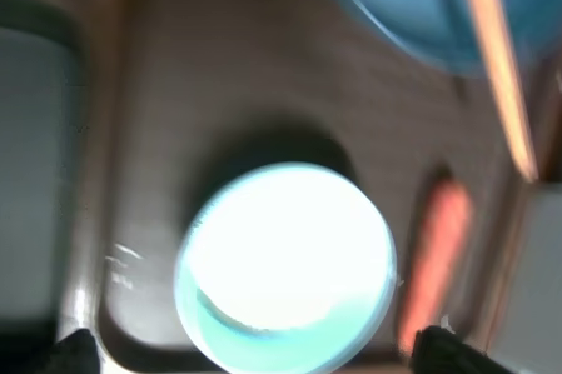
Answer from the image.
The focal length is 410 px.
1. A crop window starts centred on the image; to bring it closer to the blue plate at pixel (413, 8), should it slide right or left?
right
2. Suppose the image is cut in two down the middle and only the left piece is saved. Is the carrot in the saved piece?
no
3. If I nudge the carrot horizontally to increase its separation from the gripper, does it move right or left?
right
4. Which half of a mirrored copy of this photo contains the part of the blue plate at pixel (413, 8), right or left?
left
